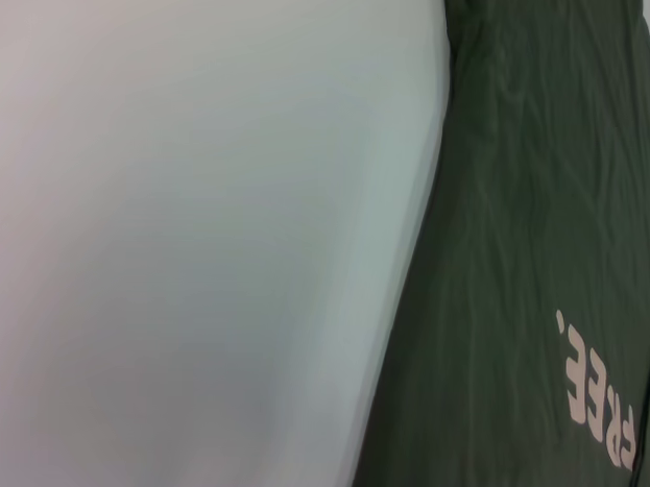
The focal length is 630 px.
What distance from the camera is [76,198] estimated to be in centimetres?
12.9

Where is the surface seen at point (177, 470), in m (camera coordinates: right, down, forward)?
(-0.032, 0.050, 0.139)

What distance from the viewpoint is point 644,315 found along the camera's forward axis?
20.69 inches

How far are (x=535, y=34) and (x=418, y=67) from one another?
163 mm

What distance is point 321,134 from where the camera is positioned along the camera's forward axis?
20.1 centimetres

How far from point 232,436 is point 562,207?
0.290 m

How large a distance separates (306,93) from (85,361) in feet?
0.356

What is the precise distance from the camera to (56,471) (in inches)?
4.63

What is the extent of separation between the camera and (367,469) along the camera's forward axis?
193 millimetres

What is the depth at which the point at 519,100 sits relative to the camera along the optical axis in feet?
1.068

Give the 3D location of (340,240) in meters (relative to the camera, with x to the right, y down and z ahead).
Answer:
(0.005, -0.001, 0.202)

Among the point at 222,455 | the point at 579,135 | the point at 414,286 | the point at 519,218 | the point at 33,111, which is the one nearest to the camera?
the point at 33,111

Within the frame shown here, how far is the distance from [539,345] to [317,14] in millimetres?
203

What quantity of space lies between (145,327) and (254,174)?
0.055 m

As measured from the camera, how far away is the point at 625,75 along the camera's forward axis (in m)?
0.588

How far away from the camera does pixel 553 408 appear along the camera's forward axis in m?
0.326

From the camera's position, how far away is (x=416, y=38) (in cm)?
26.6

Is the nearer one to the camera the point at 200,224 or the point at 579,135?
the point at 200,224

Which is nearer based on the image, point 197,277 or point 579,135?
point 197,277

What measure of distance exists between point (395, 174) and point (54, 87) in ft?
0.441

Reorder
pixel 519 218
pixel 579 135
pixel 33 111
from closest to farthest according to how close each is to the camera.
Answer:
pixel 33 111
pixel 519 218
pixel 579 135

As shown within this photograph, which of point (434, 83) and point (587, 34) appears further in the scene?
point (587, 34)

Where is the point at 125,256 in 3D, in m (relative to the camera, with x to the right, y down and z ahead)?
(-0.043, 0.003, 0.136)
